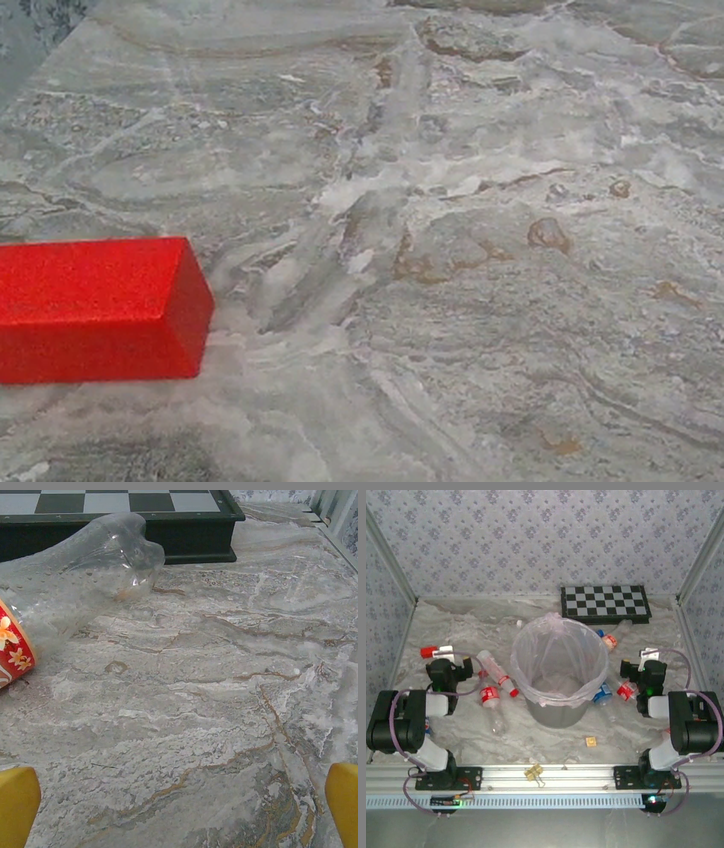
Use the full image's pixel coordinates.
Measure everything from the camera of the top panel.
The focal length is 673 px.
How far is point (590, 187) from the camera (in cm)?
23.0
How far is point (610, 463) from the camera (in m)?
0.167
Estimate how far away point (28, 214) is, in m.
0.241
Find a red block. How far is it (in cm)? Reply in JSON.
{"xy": [77, 310], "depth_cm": 17.2}
